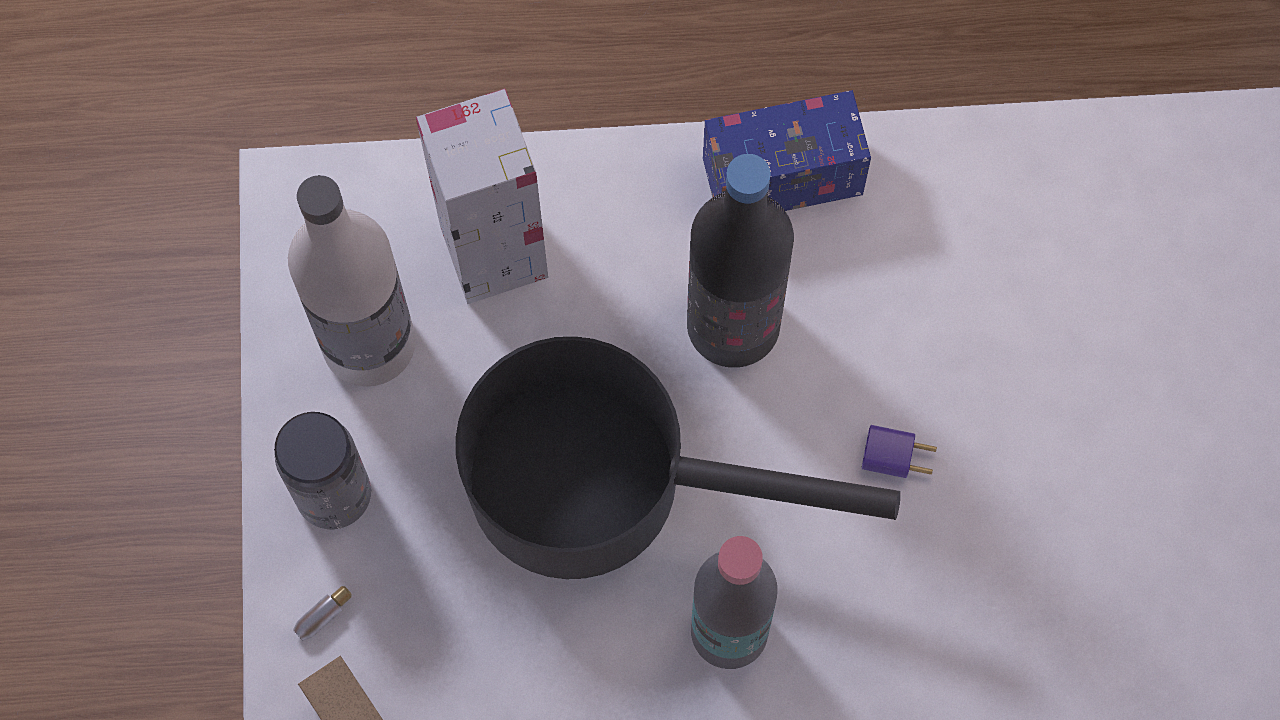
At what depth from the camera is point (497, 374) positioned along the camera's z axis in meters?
1.786

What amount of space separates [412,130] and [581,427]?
1.182 meters

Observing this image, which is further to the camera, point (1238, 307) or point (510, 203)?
point (1238, 307)

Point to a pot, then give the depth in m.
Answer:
(598,460), 1.842 m

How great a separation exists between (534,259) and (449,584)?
265 mm

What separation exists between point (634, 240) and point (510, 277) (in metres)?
0.112

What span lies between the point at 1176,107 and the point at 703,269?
49.1 cm

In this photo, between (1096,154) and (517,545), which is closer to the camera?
(517,545)

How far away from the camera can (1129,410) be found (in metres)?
1.858

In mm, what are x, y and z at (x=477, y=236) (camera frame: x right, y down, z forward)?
(-123, -94, 1766)

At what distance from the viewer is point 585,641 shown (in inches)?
70.80

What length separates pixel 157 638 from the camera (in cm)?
274.2

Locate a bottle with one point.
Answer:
[739,268]

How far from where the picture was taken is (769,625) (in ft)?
5.643

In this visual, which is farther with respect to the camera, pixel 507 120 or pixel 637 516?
pixel 637 516

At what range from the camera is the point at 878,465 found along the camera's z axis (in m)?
1.825

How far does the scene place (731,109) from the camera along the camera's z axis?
2.963m

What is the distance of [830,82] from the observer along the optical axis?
2975 mm

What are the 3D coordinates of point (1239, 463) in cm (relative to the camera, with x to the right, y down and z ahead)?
(47.5, 8.2, 184.3)
